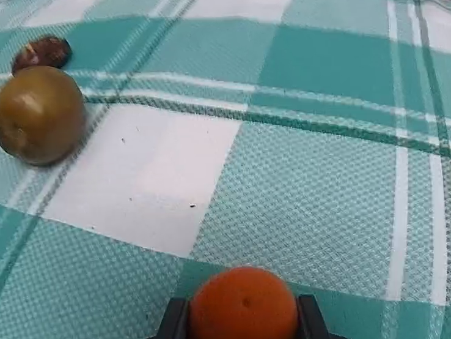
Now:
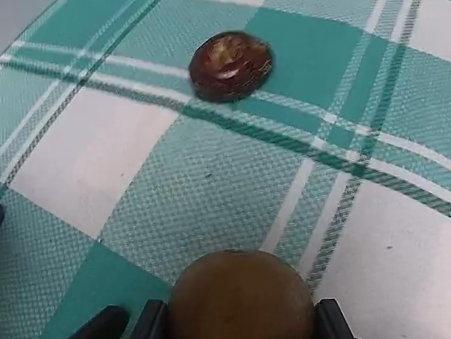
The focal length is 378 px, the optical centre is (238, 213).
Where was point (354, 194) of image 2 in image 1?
[104, 115]
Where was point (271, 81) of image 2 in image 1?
[67, 64]
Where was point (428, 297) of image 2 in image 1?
[154, 167]
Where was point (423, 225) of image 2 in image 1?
[157, 121]
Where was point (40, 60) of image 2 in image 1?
out of view
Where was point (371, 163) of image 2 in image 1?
[122, 92]
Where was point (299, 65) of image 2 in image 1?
[90, 50]
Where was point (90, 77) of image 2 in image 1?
out of view
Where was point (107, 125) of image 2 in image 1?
out of view
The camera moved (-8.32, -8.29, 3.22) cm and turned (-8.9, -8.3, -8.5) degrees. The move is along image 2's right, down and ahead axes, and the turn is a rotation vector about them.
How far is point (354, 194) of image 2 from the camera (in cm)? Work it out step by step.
Match in image 1: (104, 115)
Lens distortion: too large to triangulate
Depth by eye ≈ 15.5 cm
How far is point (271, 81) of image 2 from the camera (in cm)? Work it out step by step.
Match in image 1: (67, 64)
Lens distortion: too large to triangulate
Depth by eye ≈ 18.9 cm
